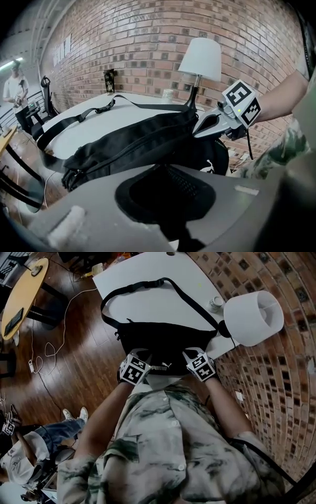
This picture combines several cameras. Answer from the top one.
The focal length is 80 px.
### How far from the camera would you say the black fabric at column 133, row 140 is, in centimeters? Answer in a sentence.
The range from the camera to the black fabric at column 133, row 140 is 13.9 cm.

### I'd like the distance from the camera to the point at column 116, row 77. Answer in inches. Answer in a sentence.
Relative to the camera, the point at column 116, row 77 sits at a depth of 22.3 in.

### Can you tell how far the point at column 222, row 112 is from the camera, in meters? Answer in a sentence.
The estimated depth of the point at column 222, row 112 from the camera is 0.175 m.

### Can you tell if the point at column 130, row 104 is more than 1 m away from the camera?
No

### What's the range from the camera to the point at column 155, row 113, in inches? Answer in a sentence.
In this image, the depth of the point at column 155, row 113 is roughly 13.9 in.

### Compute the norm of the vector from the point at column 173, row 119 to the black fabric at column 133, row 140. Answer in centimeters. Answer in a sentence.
Going straight from the point at column 173, row 119 to the black fabric at column 133, row 140 covers 13.3 cm.

